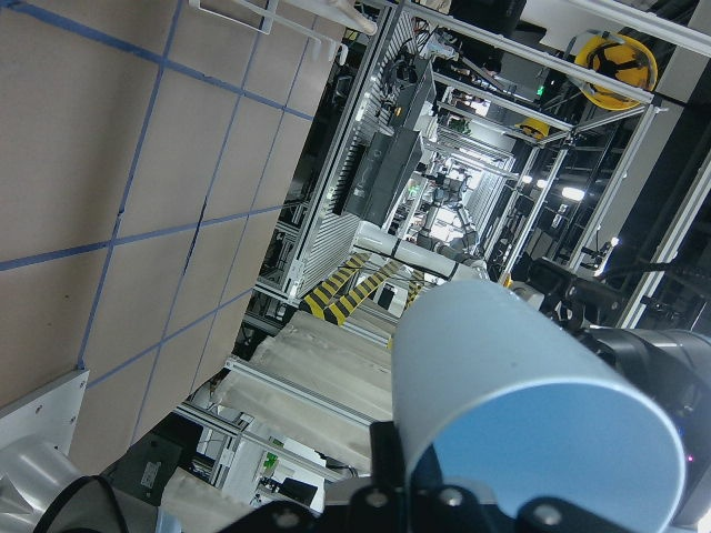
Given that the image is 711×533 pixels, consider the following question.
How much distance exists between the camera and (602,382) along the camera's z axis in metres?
0.131

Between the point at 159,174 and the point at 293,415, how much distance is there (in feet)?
5.724

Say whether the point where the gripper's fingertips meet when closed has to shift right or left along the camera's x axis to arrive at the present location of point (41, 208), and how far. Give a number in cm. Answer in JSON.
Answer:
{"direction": "left", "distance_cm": 33.8}

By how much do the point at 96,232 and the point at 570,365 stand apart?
2.072ft

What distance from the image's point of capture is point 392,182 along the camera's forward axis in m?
2.102

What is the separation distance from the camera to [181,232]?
861 millimetres

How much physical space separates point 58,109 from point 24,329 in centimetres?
25.4

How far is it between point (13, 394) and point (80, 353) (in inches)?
4.37

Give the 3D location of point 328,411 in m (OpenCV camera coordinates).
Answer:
(-0.088, 0.417, 1.503)

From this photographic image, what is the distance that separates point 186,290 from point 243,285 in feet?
1.144

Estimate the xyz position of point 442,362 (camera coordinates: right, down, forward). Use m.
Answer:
(0.024, 0.027, 0.146)

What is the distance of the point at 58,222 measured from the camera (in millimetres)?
562

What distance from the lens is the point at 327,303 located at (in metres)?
2.149

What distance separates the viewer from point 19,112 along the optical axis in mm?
454

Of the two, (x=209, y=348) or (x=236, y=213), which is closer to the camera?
(x=236, y=213)

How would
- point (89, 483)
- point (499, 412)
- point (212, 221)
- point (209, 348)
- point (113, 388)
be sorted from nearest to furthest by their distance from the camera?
point (499, 412), point (89, 483), point (113, 388), point (212, 221), point (209, 348)

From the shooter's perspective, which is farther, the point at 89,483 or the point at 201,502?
the point at 201,502

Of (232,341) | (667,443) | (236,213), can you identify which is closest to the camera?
(667,443)

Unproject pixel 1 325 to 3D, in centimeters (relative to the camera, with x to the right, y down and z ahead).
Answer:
(-37.7, 6.1, 54.3)

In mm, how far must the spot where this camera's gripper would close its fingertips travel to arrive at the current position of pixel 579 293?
175

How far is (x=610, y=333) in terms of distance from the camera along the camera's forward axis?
0.344 metres

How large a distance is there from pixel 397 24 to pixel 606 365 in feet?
6.245

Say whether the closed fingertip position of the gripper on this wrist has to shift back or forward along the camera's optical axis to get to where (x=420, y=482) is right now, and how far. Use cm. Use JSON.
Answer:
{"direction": "back", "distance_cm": 3.7}

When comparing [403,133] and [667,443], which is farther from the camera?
[403,133]

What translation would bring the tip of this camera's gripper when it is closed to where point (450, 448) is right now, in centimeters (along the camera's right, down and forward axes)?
(1.9, 0.5, 1.8)

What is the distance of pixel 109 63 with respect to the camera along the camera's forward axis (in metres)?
0.536

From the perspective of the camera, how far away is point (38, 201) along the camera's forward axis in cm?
52.0
